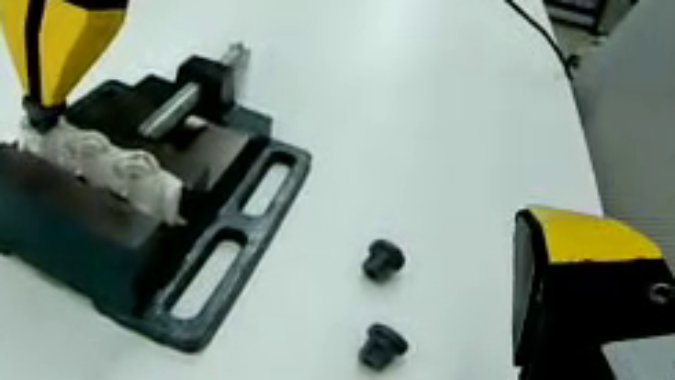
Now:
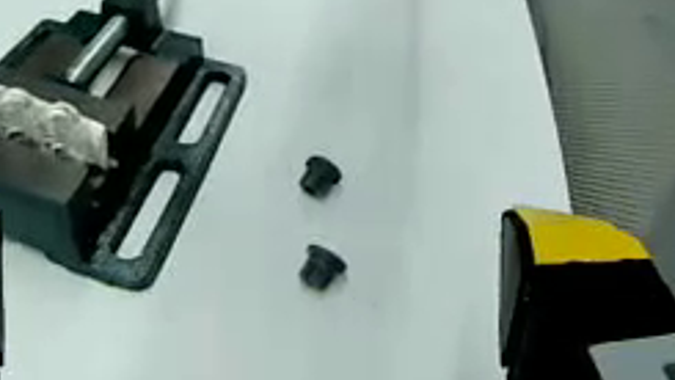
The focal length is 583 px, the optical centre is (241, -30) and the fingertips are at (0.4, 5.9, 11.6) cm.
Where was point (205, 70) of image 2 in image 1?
[270, 149]
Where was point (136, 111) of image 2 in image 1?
[209, 174]
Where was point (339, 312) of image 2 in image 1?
out of view
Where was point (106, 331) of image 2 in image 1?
out of view
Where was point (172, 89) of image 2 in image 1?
[241, 160]
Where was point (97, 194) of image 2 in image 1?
[160, 249]
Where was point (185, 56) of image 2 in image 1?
[254, 132]
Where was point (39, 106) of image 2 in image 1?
[115, 152]
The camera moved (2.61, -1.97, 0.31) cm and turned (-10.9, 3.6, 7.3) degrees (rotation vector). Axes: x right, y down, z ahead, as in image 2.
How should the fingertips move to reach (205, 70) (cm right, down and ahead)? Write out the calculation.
Match in image 1: (270, 149)
Lens distortion: too large to triangulate
Depth by eye ≈ 32.6 cm
Right of the camera = (x − centre x) × depth ÷ focal length = (205 − 241) × 32.6 ÷ 583 = -2.0 cm
Down from the camera = (y − centre y) × depth ÷ focal length = (70 − (-30)) × 32.6 ÷ 583 = 5.6 cm
From the fingertips = (right, down, depth) − fingertips = (-2.0, 5.6, 32.6) − (0.4, 5.9, 11.6) = (-2.4, -0.3, 21.0) cm
Between the fingers? no
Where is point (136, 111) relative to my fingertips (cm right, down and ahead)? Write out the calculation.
Match in image 1: (209, 174)
Lens distortion: small
With the camera's turn undone = (209, 174) rotated by (10.9, -3.6, -7.3) degrees = (193, 61)
Shift in x = 193 − 136 = 57 px
Pixels from centre = 193 − 241 = -48 px
Depth = (focal length × move right − pixels from centre × move ahead) ÷ shift = (583 × 2.61 − (-48) × 0.31) ÷ 57 = (1521.63 − (-14.88)) ÷ 57 = 1536.51 ÷ 57 = 27.0 cm
Right of the camera ≈ -5.0 cm
Down from the camera ≈ 6.8 cm
From the fingertips = (right, down, depth) − fingertips = (-5.0, 6.8, 27.0) − (0.4, 5.9, 11.6) = (-5.4, 0.9, 15.4) cm
Between the fingers? no
